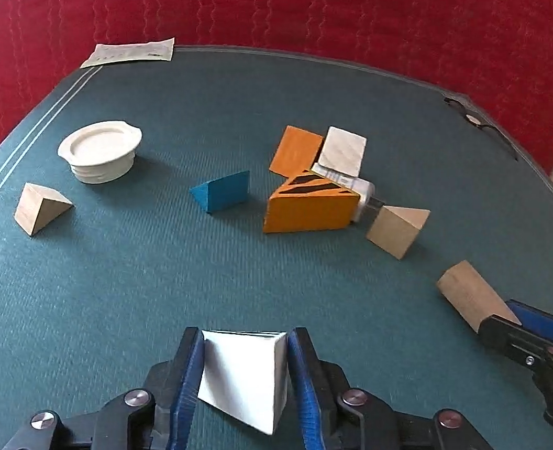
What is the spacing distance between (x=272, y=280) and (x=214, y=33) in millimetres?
511

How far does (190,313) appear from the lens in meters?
0.151

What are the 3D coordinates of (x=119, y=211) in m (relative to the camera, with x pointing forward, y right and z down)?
(0.193, -0.101, -0.010)

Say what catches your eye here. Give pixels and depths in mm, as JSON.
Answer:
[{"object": "green table", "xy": [38, 330], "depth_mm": 125}]

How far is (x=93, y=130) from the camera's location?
0.221 metres

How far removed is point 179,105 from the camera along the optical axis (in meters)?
0.313

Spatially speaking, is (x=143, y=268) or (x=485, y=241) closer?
(x=143, y=268)

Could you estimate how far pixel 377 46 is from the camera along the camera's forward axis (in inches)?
21.52

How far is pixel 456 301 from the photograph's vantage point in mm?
168

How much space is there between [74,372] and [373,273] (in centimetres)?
17.3

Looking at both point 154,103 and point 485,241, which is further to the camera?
point 154,103

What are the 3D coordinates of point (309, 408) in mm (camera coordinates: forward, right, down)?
(75, 10, 48)

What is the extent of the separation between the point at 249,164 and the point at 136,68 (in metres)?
0.282

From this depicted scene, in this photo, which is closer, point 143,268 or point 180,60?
point 143,268

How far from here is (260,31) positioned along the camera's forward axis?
20.22 inches

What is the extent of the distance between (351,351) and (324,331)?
1.7 centimetres

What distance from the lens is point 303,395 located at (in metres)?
0.081

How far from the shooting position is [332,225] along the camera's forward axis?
20.8 centimetres
